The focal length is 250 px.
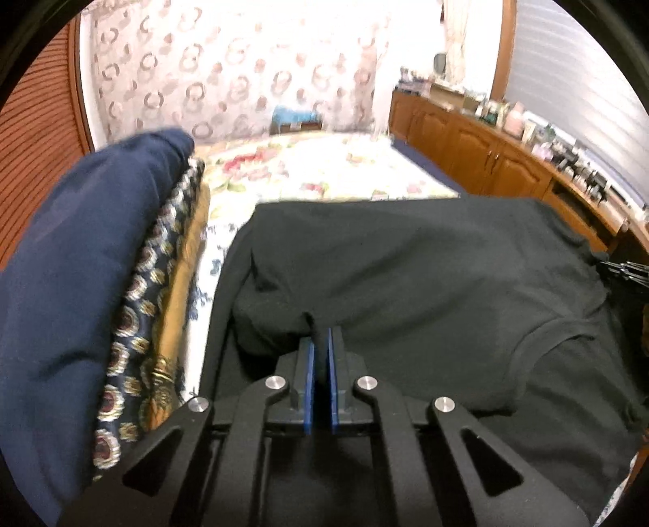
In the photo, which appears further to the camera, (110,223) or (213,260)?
(213,260)

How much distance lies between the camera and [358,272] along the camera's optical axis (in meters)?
0.172

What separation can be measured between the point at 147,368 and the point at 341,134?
1.411m

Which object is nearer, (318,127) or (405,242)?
(405,242)

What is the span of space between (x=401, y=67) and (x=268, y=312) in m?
2.397

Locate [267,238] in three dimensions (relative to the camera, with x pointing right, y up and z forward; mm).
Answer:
(-42, 24, 188)

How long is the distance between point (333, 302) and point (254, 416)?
0.342 ft

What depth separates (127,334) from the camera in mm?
84

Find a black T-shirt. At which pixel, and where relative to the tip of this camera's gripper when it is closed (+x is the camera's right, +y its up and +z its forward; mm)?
(426,276), offset (79, 30, 46)

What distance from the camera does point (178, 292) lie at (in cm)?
13.6

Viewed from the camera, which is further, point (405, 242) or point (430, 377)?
point (405, 242)

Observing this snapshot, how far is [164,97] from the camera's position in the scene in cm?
117.9

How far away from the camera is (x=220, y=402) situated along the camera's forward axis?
2.73 inches

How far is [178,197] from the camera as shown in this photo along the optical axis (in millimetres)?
154

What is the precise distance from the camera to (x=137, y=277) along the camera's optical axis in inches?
4.06

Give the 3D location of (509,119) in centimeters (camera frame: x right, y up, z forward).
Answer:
(124.3, 99.4, 106.5)

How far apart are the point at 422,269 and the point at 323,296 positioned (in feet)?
0.264

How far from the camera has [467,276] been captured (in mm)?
178
